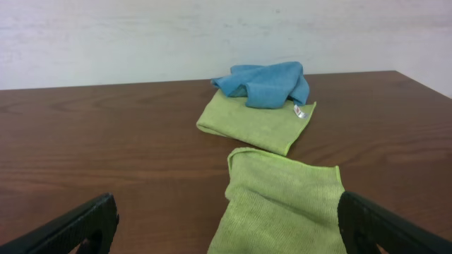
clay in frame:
NO
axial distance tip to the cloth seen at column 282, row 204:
13 centimeters
